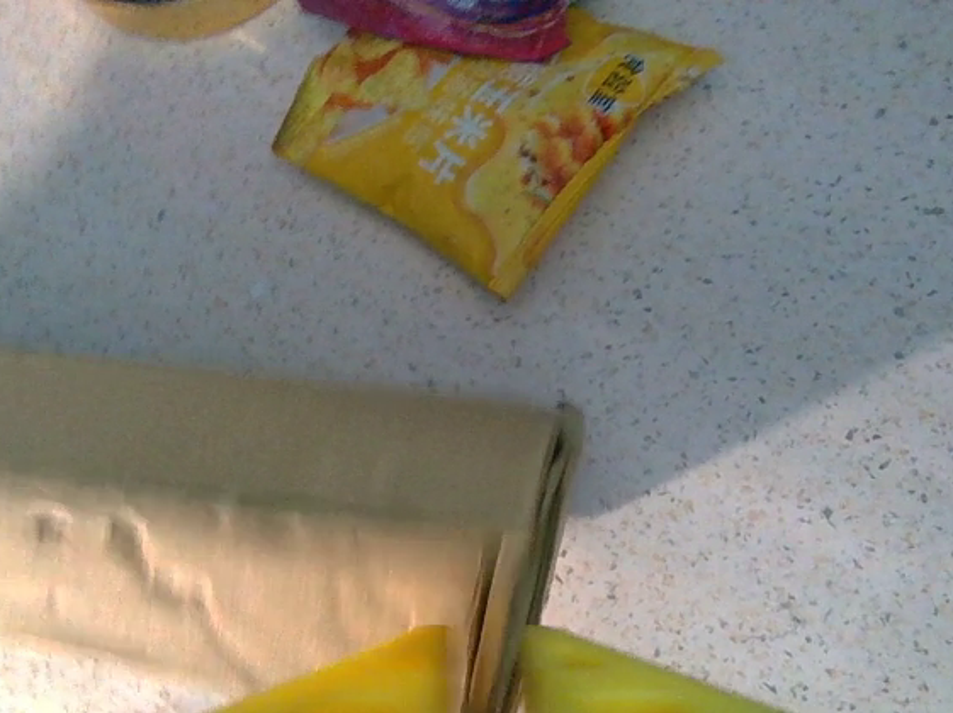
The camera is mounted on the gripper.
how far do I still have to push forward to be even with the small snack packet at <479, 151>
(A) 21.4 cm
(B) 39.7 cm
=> A
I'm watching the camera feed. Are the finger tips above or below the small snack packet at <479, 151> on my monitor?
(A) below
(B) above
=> A
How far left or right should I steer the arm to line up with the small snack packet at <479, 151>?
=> left: 0.1 cm
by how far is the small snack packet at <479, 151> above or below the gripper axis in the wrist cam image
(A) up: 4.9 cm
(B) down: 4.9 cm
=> A
